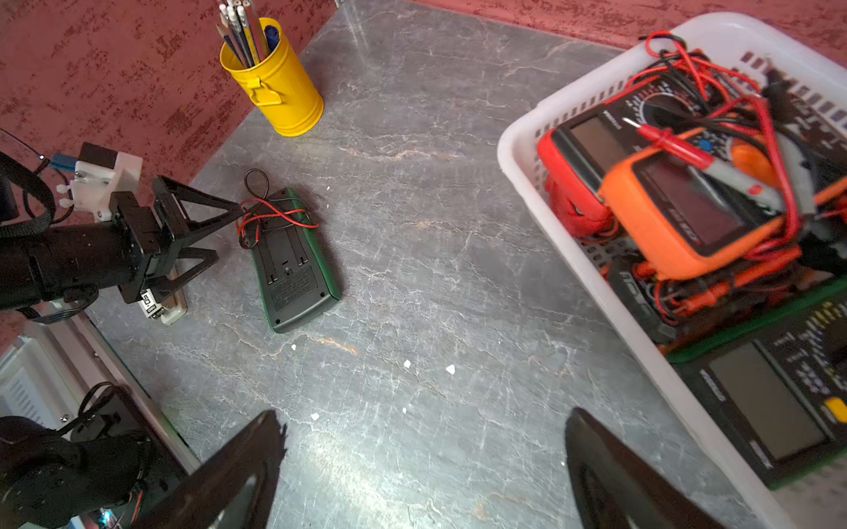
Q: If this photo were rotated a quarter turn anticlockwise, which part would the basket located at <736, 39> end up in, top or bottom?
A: Top
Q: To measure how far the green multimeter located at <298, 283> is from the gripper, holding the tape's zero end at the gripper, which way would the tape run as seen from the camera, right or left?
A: Left
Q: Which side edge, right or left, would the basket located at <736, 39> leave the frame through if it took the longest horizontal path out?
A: Left
